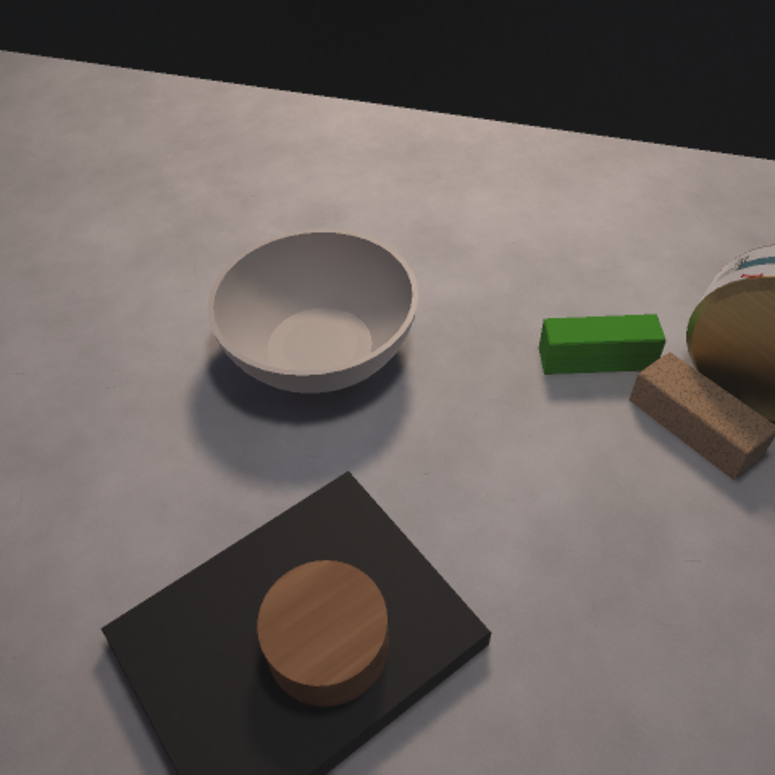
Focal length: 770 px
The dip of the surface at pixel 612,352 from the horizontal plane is 90 degrees.
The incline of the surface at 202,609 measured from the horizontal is 0 degrees.
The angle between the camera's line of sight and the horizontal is 50 degrees.
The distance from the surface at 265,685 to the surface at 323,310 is 8.4 inches.
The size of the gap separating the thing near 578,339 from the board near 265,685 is 4.7 inches.
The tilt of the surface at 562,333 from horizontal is 0 degrees.
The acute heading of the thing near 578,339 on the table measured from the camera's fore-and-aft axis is 89 degrees.
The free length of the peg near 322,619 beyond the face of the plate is 0.9 inches.
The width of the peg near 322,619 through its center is 1.9 inches.
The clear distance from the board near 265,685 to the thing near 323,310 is 1.7 inches.
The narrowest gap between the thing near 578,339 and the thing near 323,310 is 2.6 inches.
